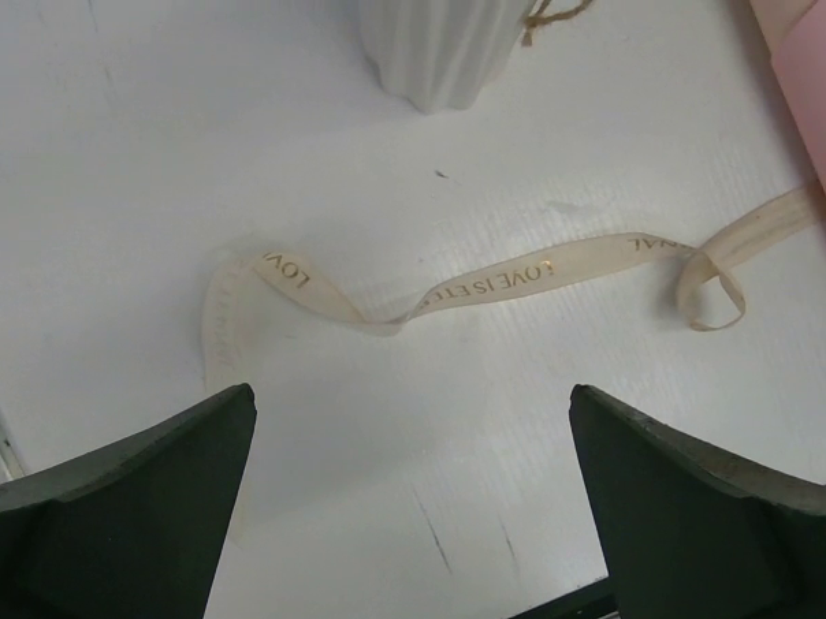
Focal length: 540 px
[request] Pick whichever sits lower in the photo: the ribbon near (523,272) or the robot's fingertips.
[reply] The robot's fingertips are lower in the photo.
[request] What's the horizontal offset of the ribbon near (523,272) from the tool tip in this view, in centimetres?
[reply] It's 6.4 centimetres right.
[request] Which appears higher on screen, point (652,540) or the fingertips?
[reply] In the image, the fingertips appear higher than point (652,540).
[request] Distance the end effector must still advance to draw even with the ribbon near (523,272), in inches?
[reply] Around 5.8 inches to go.
